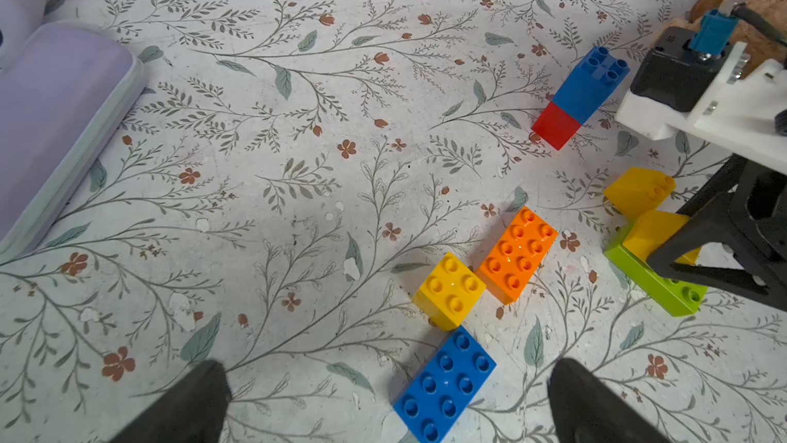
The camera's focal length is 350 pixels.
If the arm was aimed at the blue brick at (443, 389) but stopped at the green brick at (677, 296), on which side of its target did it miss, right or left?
right
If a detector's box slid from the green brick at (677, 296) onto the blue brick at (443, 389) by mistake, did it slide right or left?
left
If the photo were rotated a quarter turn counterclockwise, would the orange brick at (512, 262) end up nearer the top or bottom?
top
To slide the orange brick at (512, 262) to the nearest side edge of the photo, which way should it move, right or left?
right
